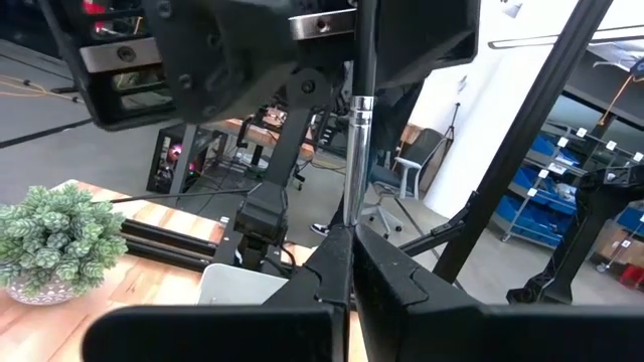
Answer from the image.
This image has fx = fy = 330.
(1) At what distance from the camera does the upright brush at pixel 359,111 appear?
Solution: It's roughly 4 inches from the lens.
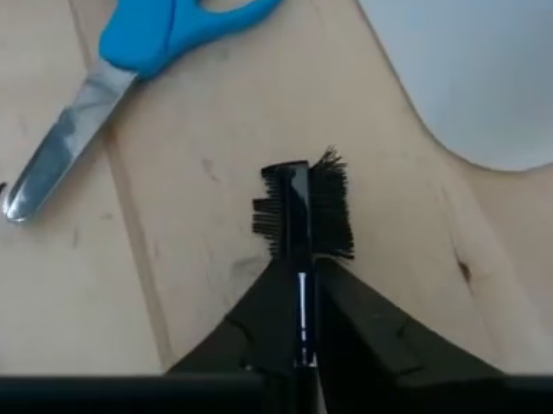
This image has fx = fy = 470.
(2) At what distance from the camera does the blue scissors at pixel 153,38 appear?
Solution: It's roughly 4 inches from the lens.
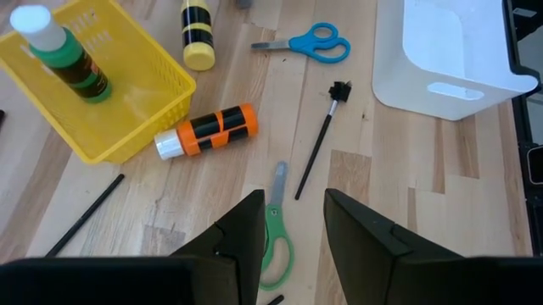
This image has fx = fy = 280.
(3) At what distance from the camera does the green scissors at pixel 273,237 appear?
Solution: It's roughly 11 inches from the lens.
